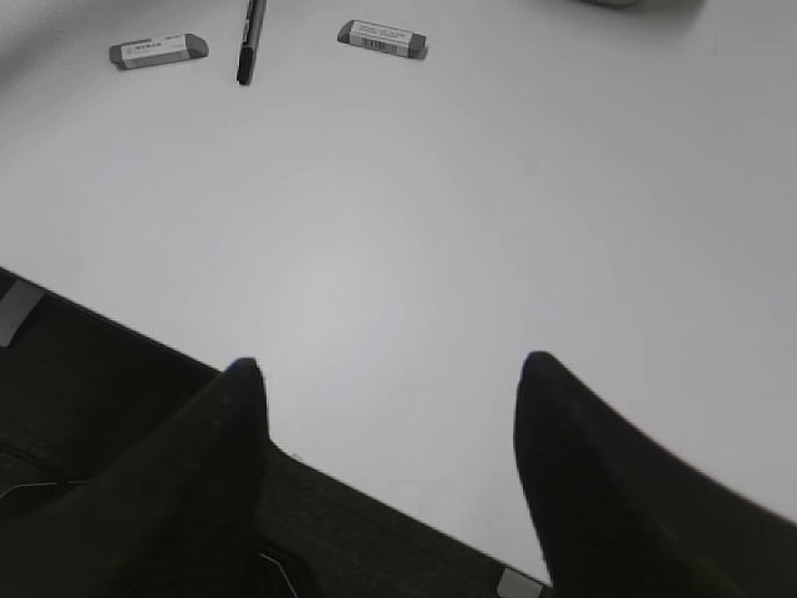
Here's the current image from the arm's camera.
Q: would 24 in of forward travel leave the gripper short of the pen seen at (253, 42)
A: no
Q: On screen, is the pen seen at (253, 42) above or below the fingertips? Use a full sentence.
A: The pen seen at (253, 42) appears above the fingertips in the photo.
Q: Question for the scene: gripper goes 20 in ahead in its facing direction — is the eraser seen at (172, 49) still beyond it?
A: no
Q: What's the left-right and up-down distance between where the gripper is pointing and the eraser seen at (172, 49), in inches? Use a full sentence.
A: The in-plane displacement between the gripper axis and the eraser seen at (172, 49) amounts to 5.8 in left and 1.6 in up.
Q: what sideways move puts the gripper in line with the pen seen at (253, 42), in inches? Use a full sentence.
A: Laterally, the pen seen at (253, 42) lies away from the gripper tips by 3.7 in left.
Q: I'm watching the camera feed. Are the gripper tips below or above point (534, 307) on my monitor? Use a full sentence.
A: In the 2D image, the gripper tips are below point (534, 307).
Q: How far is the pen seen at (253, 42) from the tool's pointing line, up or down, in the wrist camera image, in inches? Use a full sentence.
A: From the hand camera's perspective, the pen seen at (253, 42) is offset from the gripper centerline by 1.7 in up.
